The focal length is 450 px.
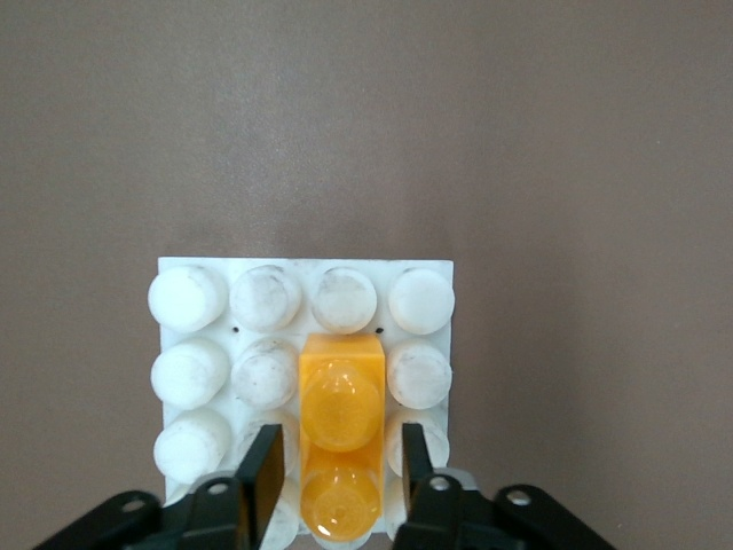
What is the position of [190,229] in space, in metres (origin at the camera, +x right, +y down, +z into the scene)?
(-0.079, -0.022, 0.195)

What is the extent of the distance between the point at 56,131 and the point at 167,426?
13.5cm

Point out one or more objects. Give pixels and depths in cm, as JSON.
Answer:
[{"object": "yellow block", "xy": [339, 442], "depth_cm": 14.7}]

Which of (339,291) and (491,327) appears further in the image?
(491,327)

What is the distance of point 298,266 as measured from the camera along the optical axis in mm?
193

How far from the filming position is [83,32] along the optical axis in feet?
0.61

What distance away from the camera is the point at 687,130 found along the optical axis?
0.20 metres

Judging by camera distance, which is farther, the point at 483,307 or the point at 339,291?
the point at 483,307

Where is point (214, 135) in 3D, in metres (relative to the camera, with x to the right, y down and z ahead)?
(-0.067, -0.063, 0.192)

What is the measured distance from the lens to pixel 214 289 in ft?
0.59

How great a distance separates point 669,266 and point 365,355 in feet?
0.51

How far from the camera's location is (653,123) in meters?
0.20

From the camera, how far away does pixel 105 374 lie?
7.82 inches

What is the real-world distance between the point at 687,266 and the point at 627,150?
0.06m

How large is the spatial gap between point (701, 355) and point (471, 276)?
4.73 inches

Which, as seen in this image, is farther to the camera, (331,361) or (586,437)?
(586,437)

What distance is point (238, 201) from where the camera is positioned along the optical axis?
0.20m

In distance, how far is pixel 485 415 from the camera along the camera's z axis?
209 mm
